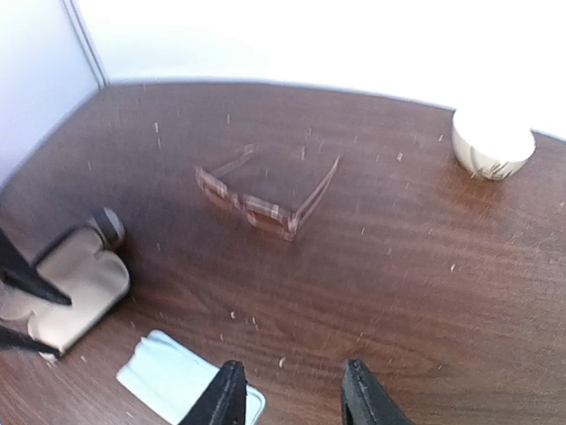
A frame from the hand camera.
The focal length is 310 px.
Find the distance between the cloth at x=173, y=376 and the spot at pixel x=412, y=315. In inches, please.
9.2 inches

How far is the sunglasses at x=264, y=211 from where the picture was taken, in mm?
318 millimetres

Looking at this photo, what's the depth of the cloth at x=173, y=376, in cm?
24.9 centimetres

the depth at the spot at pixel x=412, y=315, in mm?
262 millimetres

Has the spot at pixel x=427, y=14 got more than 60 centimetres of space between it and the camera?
no

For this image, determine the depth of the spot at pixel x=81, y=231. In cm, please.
26.6 centimetres

